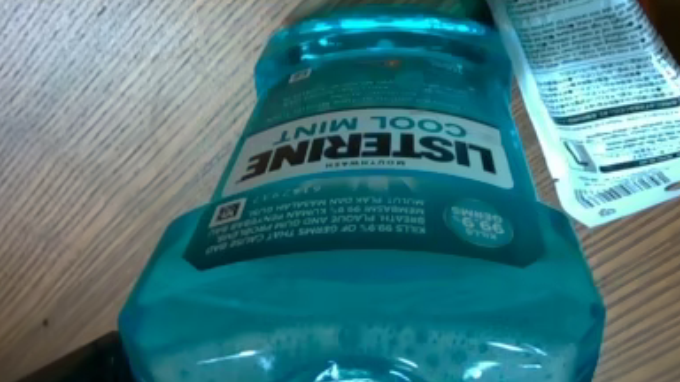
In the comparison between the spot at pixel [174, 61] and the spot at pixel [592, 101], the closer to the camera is the spot at pixel [592, 101].
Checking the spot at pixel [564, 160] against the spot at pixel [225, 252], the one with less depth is the spot at pixel [225, 252].
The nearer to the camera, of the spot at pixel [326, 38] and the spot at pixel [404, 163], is the spot at pixel [404, 163].
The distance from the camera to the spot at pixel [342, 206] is 4 inches.
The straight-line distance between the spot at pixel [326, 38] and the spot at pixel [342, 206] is 3 inches.
